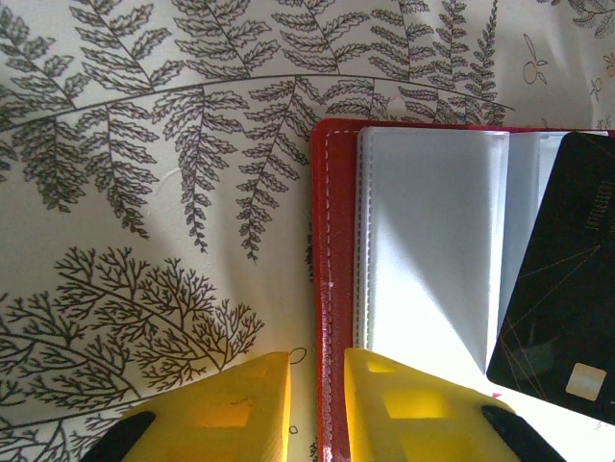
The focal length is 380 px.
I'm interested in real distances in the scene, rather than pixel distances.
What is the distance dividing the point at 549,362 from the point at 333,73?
11.1 centimetres

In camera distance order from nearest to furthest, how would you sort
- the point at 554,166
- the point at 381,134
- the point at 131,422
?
the point at 131,422
the point at 381,134
the point at 554,166

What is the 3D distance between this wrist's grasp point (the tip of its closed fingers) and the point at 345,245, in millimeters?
32

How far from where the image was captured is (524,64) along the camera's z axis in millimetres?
135

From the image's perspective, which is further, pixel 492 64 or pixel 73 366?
pixel 492 64

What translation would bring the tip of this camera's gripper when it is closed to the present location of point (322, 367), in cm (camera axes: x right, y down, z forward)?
(0.1, 0.2, 0.7)

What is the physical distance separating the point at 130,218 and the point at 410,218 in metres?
0.07

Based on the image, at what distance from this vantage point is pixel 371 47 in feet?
0.33

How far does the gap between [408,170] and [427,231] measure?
1.9 cm

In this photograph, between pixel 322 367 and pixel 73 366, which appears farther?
pixel 322 367

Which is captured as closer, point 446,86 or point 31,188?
point 31,188

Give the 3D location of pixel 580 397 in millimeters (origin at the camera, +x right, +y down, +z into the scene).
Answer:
(85, 52, 116)

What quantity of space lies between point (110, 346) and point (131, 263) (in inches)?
0.70

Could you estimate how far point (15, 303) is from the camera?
6.8 cm

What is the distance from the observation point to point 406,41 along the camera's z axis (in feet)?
0.35

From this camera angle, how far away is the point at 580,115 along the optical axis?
0.522 ft

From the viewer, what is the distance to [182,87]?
0.257ft

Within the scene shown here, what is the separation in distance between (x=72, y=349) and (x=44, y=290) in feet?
0.04

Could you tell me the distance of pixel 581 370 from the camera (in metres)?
0.12

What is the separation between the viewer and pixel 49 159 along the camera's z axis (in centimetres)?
6.8

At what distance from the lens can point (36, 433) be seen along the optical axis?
7.2 cm

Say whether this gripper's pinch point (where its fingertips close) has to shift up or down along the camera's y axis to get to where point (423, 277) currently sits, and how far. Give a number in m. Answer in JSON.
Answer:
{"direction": "up", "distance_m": 0.021}

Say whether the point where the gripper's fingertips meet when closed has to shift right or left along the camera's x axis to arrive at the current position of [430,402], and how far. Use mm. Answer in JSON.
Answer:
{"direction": "right", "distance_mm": 21}

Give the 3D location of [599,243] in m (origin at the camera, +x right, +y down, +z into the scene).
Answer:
(0.086, 0.004, 0.110)

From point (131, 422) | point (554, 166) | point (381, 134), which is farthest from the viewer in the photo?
point (554, 166)

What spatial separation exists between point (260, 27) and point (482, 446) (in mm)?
91

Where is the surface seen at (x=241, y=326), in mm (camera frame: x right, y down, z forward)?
(-17, 23, 92)
